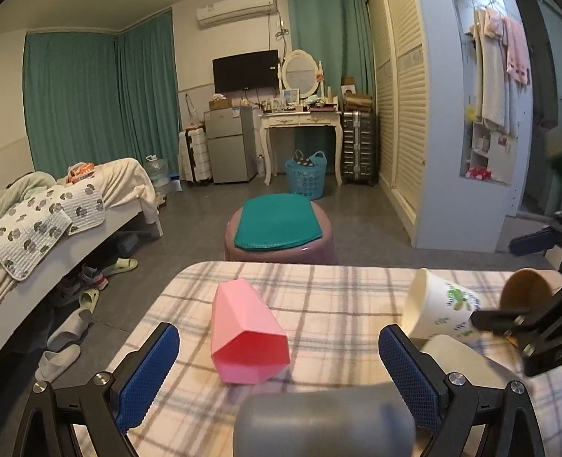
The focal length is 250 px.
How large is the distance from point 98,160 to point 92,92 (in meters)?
0.921

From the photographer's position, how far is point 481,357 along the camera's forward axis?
11.6 centimetres

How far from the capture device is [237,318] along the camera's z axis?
0.186 metres

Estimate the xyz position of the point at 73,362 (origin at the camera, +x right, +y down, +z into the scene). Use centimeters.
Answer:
(-86.7, 52.4, 65.9)

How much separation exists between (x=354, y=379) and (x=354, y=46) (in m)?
2.813

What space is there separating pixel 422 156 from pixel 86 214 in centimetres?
172.3

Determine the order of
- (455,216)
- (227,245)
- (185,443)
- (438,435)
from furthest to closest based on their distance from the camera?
(455,216), (227,245), (185,443), (438,435)

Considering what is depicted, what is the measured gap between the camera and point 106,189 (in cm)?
111.4

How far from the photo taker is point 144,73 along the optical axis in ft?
8.266

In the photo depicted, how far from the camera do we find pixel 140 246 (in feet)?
5.011

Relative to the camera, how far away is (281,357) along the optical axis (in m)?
0.187

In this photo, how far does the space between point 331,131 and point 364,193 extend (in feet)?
2.345

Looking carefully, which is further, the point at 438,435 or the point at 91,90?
the point at 91,90

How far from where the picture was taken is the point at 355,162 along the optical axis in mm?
2199

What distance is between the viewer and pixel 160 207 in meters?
2.216

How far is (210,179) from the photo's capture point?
2.736 m

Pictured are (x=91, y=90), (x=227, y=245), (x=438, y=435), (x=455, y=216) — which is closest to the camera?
(x=438, y=435)

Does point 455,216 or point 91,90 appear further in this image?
point 91,90

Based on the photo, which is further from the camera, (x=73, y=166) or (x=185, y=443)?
(x=73, y=166)

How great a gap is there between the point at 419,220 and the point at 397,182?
63.3 centimetres

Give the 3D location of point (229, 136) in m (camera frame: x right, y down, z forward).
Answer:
(-0.506, -0.935, 2.385)

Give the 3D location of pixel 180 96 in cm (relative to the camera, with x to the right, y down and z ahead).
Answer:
(-121.9, -166.2, 262.2)

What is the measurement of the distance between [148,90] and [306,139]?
2.209 metres
